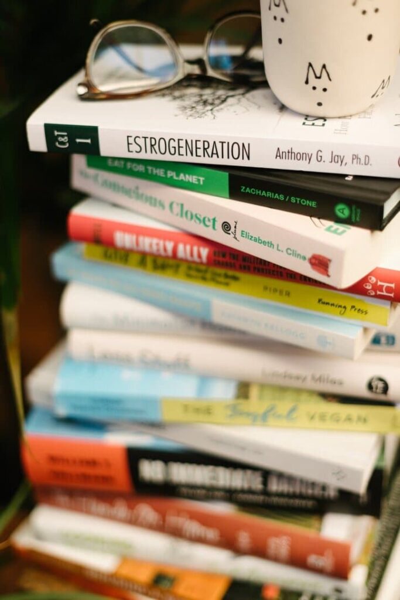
Compute the depth of the eyeglass lens located at (132,60) in camera coordinates.
Options: 66.6 cm | 35.5 cm | 125.0 cm
66.6 cm
Determine whether the blue book spine located at (215,305) is positioned at a distance of less than 30 cm from the camera.
Options: No | Yes
No
Quick one: depth of the yellow book spine located at (249,284)?
Options: 139.4 cm | 63.7 cm
63.7 cm
Relative to the camera, is the spot at pixel (315,30) farther off than the book spine located at (177,477)?
Options: No | Yes
No
Pick the farther one: the spot at pixel (341,99) or the spot at pixel (110,429).
Options: the spot at pixel (110,429) | the spot at pixel (341,99)
the spot at pixel (110,429)
How far are the book spine located at (177,477) and the eyeglass lens located at (132,60) from each other?
Options: 17.1 cm | 27.7 cm
27.7 cm
Range to the red book spine located at (214,528)?
Options: 139.3 cm | 67.9 cm | 285.7 cm | 33.1 cm
67.9 cm
